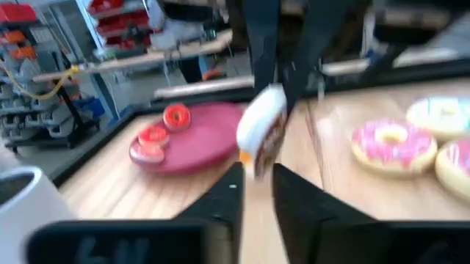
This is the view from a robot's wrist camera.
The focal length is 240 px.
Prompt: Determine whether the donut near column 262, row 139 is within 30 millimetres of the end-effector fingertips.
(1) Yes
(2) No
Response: 1

